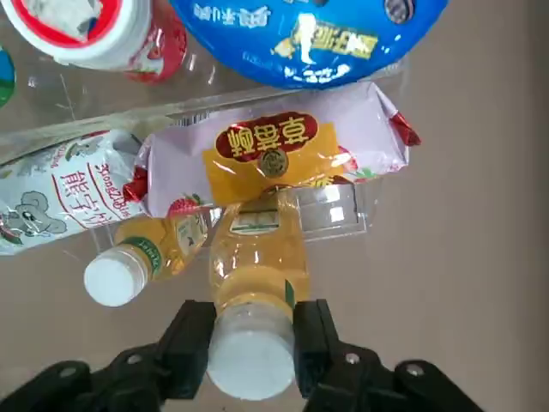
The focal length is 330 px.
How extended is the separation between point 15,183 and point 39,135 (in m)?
0.037

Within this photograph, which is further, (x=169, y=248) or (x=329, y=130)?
(x=169, y=248)

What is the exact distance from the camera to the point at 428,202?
38.1 centimetres

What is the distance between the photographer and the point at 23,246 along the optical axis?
0.239 metres

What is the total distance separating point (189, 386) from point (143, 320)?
364 millimetres

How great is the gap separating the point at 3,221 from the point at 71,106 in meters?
0.191

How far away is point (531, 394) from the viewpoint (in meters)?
0.439

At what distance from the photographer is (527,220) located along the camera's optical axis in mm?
383

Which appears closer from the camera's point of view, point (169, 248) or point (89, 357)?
point (169, 248)

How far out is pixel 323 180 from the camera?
218 mm

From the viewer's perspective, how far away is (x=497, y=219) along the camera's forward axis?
384 millimetres

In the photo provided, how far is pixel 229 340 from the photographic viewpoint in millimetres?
117

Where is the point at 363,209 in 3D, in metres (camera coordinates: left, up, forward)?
(-0.100, 0.000, 0.385)

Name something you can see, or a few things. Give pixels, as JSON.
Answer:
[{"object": "juice bottle", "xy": [258, 258]}]

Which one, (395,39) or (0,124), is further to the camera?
(0,124)

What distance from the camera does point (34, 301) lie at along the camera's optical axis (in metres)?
0.423

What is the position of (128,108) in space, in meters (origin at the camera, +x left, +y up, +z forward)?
(0.164, 0.111, 0.364)
